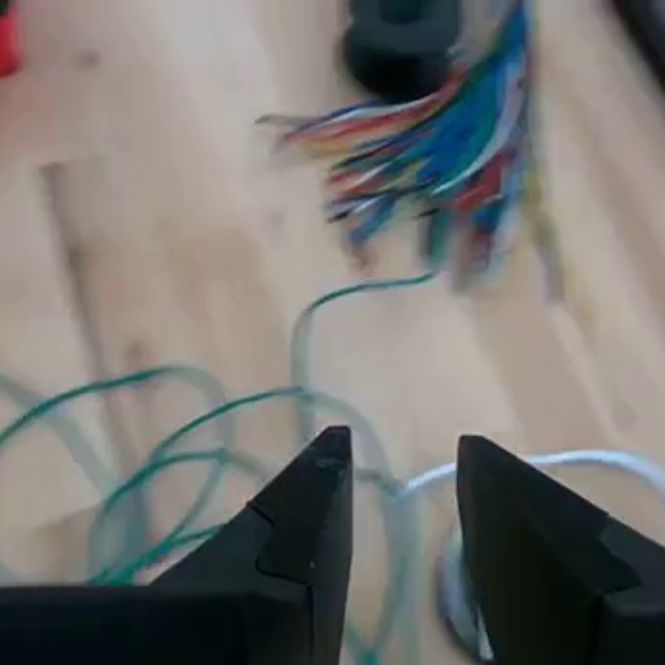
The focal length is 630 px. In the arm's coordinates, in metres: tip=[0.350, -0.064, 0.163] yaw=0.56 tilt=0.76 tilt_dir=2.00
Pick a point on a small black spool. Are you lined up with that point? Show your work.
Small black spool: pixel (399, 37)
Going straight down, the gripper lands at: (324, 544)
Offset right in the picture ≈ 0.030 m
Offset up in the picture ≈ 0.243 m
Picture right, in the arm's axes = (cos(yaw), sin(yaw)) = (cos(0.56), sin(0.56)) = (0.847, 0.531)
Picture up, in the arm's axes = (-sin(yaw), cos(yaw)) = (-0.531, 0.847)
Move = offset right × picture right + offset up × picture up = 0.030 × (0.847, 0.531) + 0.243 × (-0.531, 0.847) = (-0.104, 0.222) m
New position = tip + move = (0.350, -0.064) + (-0.104, 0.222) = (0.246, 0.158) m
Distance to move = √((-0.104)² + 0.222²) = 0.245 m
Lined up (within 0.02 m)? 0.245 ≥ 0.02, so no
